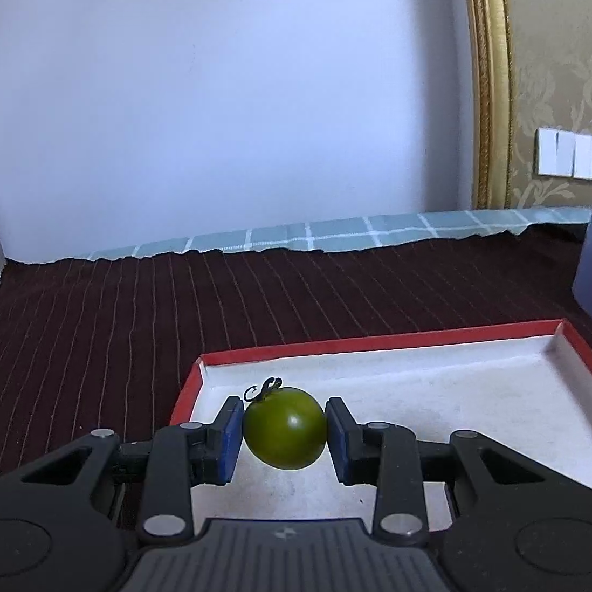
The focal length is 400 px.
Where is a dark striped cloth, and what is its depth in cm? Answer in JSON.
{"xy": [76, 346], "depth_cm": 39.3}
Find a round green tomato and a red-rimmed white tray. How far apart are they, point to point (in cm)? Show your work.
Round green tomato: at (283, 424), depth ~ 13.2 cm
Red-rimmed white tray: at (520, 385), depth ~ 28.1 cm
Offset in the image plane ~ 19.1 cm
Depth offset = 28.1 - 13.2 = 14.9 cm
Distance = sqrt(offset in the image plane**2 + depth offset**2) = sqrt(19.1**2 + 14.9**2) = 24.2 cm
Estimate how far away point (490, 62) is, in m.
0.53
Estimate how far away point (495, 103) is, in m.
0.57
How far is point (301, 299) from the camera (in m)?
0.42
